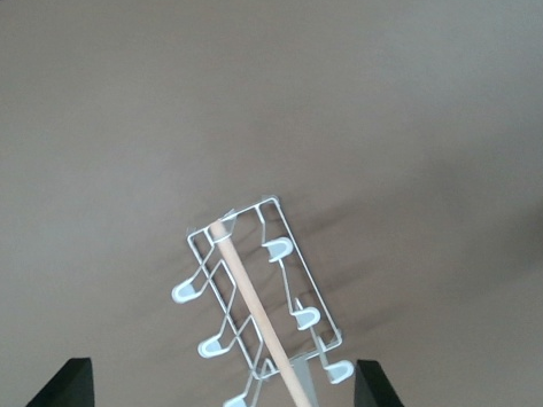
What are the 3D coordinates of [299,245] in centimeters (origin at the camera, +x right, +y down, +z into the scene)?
(3.8, 5.9, 61.8)

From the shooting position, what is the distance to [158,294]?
2.031 ft

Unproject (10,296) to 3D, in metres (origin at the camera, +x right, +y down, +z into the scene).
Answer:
(-0.373, 0.133, 0.613)

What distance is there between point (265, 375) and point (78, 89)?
47.2 cm

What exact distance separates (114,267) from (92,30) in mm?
324

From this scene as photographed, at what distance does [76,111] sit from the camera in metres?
0.596

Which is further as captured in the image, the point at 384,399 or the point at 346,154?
the point at 346,154

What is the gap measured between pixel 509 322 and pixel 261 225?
0.378m

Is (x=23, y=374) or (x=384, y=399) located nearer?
(x=384, y=399)

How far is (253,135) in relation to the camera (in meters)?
0.605

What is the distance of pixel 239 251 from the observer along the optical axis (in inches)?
24.21

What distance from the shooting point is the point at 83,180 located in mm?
604

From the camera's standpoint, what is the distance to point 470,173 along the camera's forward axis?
617mm

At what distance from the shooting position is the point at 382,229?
2.033 ft

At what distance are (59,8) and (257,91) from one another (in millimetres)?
286

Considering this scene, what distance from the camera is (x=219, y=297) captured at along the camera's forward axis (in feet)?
2.022

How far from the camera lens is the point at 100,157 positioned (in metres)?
0.602

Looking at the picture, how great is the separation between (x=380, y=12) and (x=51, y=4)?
43.7 centimetres

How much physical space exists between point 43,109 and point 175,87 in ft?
0.603

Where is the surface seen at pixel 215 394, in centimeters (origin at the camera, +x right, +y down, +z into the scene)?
(-8.2, 27.9, 63.3)
